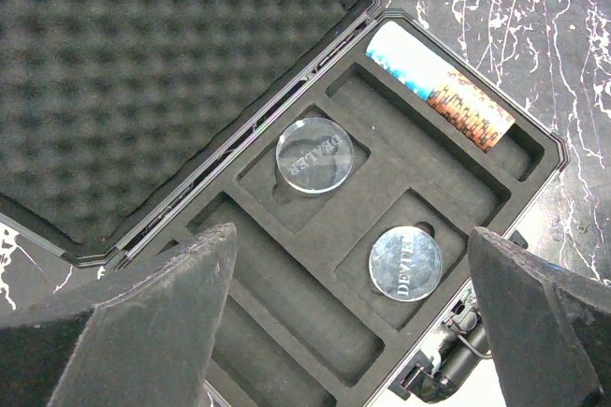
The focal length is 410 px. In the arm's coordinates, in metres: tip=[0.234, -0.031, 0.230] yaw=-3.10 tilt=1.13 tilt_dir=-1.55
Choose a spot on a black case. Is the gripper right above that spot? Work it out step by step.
Black case: at (315, 339)
Spot straight below the gripper: (340, 263)
Offset right in the image ≈ -0.017 m
Offset up in the image ≈ -0.056 m
Image right, in the arm's axes = (cos(yaw), sin(yaw)) = (cos(-3.10), sin(-3.10)) = (-0.999, -0.042)
Image up, in the arm's axes = (-sin(yaw), cos(yaw)) = (0.042, -0.999)
Move = offset right × image right + offset up × image up = -0.017 × (-0.999, -0.042) + (-0.056) × (0.042, -0.999) = (0.015, 0.057) m
New position = tip + move = (0.234, -0.031) + (0.015, 0.057) = (0.249, 0.026) m
Distance to move = √(0.015² + 0.057²) = 0.059 m
Lined up (within 0.02 m)? 0.059 ≥ 0.02, so no
